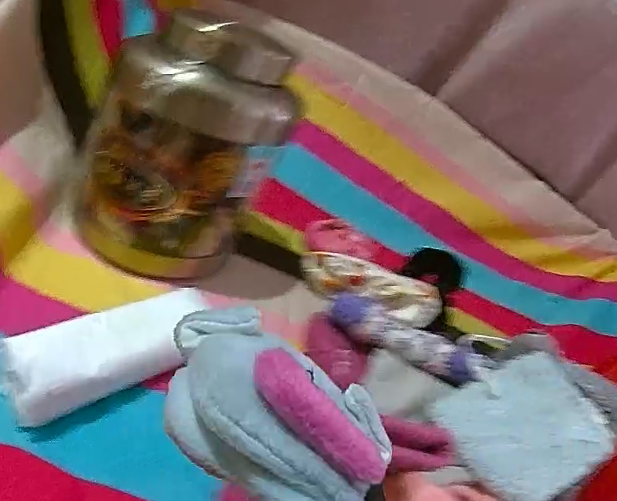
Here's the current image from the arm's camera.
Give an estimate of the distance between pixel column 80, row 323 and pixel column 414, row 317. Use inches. It's about 10.7 inches.
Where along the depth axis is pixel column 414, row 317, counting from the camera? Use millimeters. 402 millimeters or so.
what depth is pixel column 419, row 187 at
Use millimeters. Roughly 632 millimeters.
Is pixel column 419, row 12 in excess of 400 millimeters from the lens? yes
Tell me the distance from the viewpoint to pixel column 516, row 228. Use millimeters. It's 670 millimeters away.
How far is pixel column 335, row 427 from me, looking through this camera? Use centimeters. About 9.2 centimeters from the camera.
